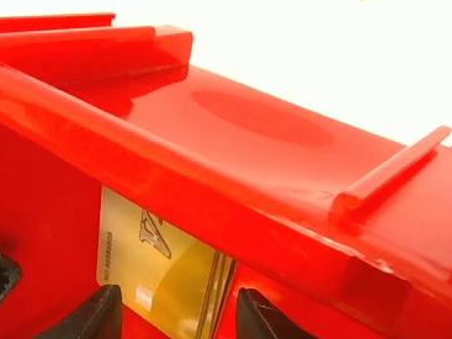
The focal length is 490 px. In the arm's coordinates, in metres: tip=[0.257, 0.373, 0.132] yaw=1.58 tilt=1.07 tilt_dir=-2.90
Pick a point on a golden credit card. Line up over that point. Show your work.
Golden credit card: at (171, 276)
Where the gripper would land: (274, 306)
Gap right in the image ≈ -0.015 m
Gap up in the image ≈ 0.010 m
Image right, in the arm's axes = (cos(yaw), sin(yaw)) = (cos(1.58), sin(1.58)) = (-0.009, 1.000)
Image up, in the arm's axes = (-sin(yaw), cos(yaw)) = (-1.000, -0.009)
Move = gap right × image right + gap up × image up = -0.015 × (-0.009, 1.000) + 0.010 × (-1.000, -0.009) = (-0.010, -0.015) m
Target = tip + move = (0.257, 0.373) + (-0.010, -0.015) = (0.247, 0.358) m
Length of the move = √((-0.010)² + (-0.015)²) = 0.018 m
Already lined up (within 0.02 m)? 0.018 < 0.02, so yes
